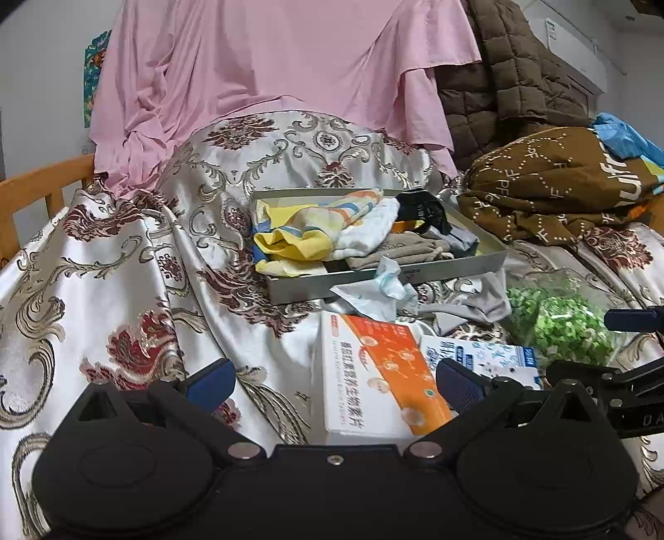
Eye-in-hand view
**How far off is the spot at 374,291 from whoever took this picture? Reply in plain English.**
Somewhere near 288 mm.

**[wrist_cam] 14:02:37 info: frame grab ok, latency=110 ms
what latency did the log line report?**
110 ms

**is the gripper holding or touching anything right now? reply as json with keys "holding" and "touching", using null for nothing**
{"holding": null, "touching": null}

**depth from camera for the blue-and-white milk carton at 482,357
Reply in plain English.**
Roughly 237 mm.

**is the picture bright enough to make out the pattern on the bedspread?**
yes, it's well lit and the pattern shows up clearly.

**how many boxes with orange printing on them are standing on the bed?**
there's just one.

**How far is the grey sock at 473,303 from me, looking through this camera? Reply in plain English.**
That's 314 mm.

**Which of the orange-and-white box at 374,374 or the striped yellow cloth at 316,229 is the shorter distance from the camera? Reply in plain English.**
The orange-and-white box is closer to the camera.

